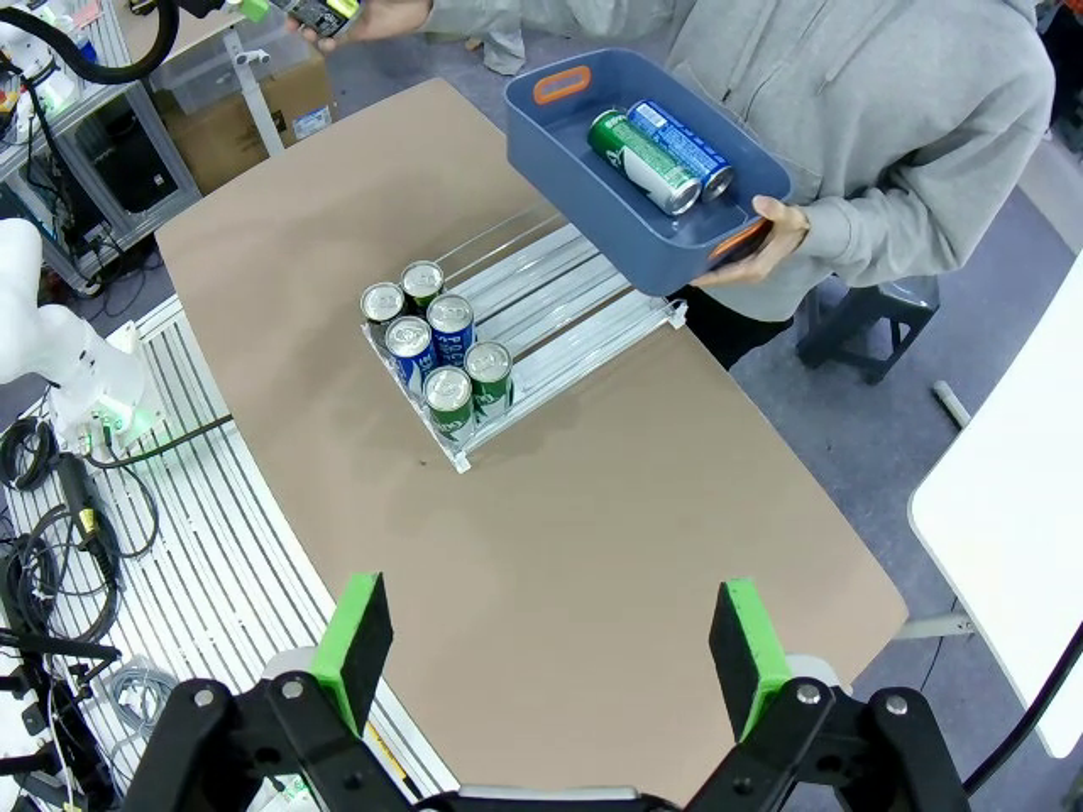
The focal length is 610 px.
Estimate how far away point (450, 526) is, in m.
0.734
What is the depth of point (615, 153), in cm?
61.5
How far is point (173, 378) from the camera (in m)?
0.930
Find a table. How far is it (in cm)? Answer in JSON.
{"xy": [677, 559], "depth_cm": 72.9}
